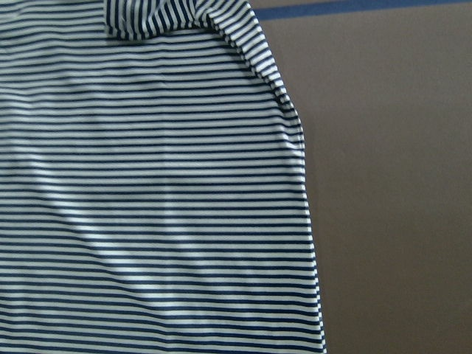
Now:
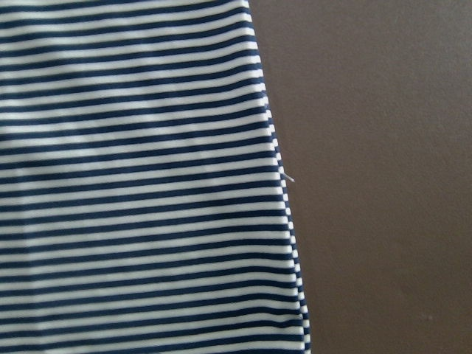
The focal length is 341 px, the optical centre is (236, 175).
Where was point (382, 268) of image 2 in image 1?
out of view
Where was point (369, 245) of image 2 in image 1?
out of view
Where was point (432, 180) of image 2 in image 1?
out of view
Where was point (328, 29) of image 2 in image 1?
[363, 269]
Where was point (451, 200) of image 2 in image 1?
out of view
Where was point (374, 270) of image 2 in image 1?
out of view
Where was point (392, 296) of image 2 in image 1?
out of view
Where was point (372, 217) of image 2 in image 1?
out of view
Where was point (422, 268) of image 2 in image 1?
out of view
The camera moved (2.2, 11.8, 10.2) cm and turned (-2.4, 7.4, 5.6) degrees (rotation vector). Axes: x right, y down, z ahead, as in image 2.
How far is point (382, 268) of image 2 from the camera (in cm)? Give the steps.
In image 1: out of view, so can't triangulate
Depth ≈ 15.9 cm
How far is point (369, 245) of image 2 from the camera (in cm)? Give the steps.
In image 1: out of view, so can't triangulate
Depth ≈ 15.9 cm
